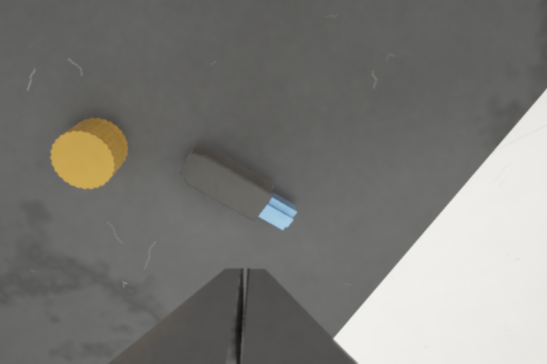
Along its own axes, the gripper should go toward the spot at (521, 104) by five inches right and two inches up.
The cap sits four inches from the gripper's fingertips.
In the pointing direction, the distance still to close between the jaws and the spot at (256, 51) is three inches.
